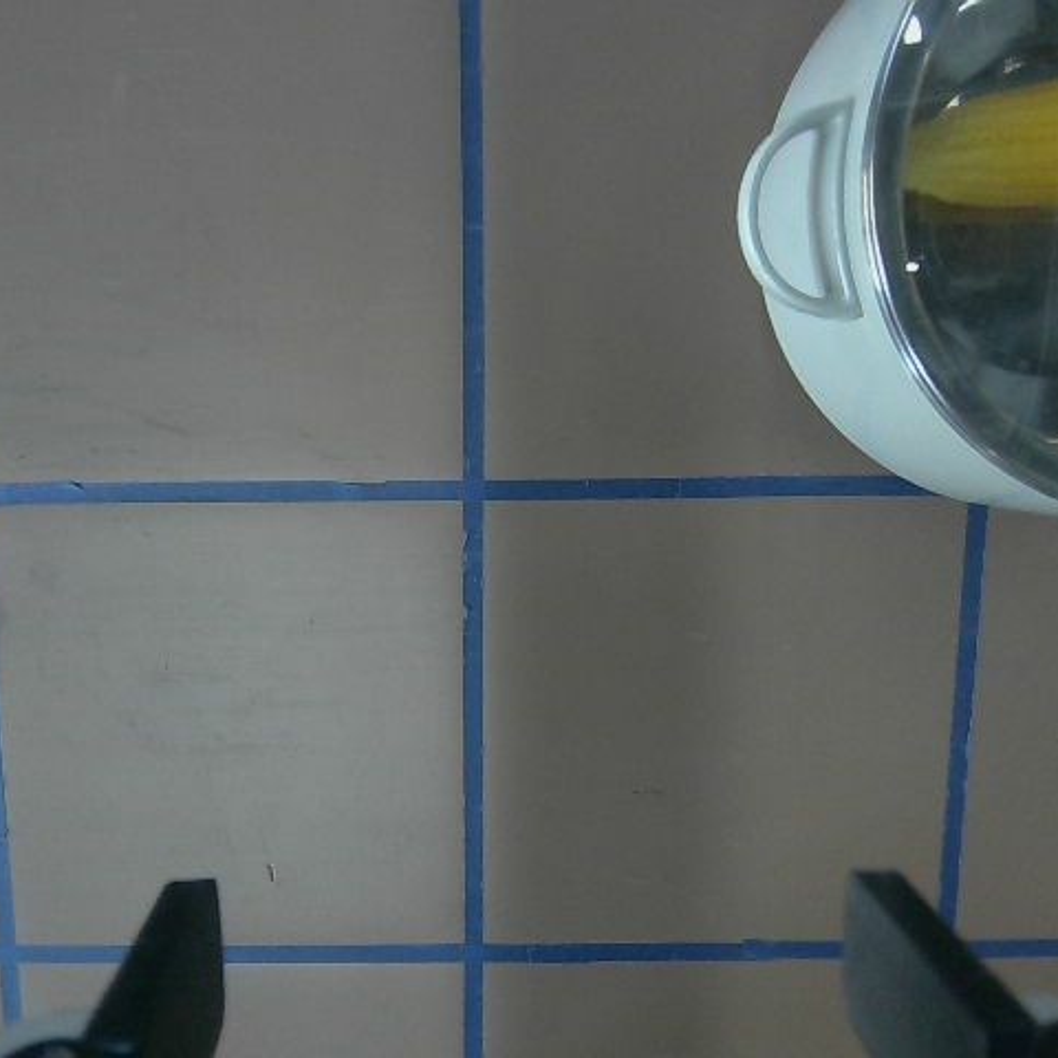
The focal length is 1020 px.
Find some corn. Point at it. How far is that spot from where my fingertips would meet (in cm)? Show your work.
Where the fingertips would meet: at (523, 898), depth ≈ 16.0 cm
Corn: at (1052, 144), depth ≈ 37.5 cm
Ahead = object depth - fingertip depth = 37.5 - 16.0 = 21.5 cm
Right of the fingertips ≈ 21.1 cm
Down from the fingertips ≈ -20.0 cm
Total distance = sqrt(ahead^2 + right^2 + down^2) = sqrt(21.5^2 + 21.1^2 + (-20.0)^2) = 36.2 cm
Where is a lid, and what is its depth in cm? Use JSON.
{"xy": [1003, 155], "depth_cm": 37.8}
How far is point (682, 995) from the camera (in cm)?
52.3
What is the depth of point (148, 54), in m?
0.459
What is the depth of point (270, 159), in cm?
46.5
